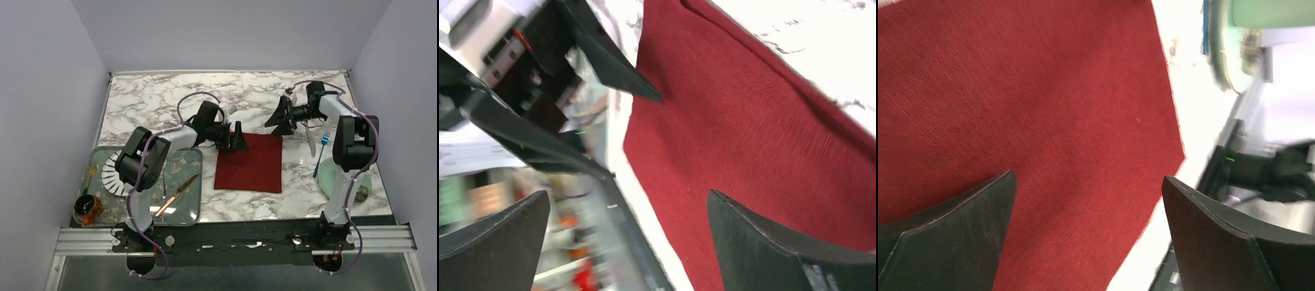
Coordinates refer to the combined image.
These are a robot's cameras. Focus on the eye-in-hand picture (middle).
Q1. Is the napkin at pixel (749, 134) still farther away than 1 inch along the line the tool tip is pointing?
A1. Yes.

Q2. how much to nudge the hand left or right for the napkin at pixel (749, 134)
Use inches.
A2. Right: 3.2 inches.

